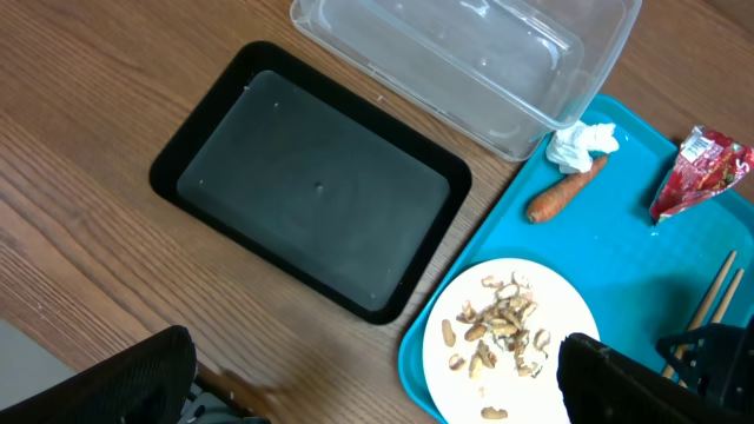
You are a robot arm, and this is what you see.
(1) Moving the black tray located at (289, 164) toward the plate located at (530, 396): is that a move to the left or to the right in this view?
A) left
B) right
Solution: B) right
(2) On screen, relative to the plate located at (530, 396), is the black tray located at (289, 164) up or down?
A) down
B) up
Solution: B) up
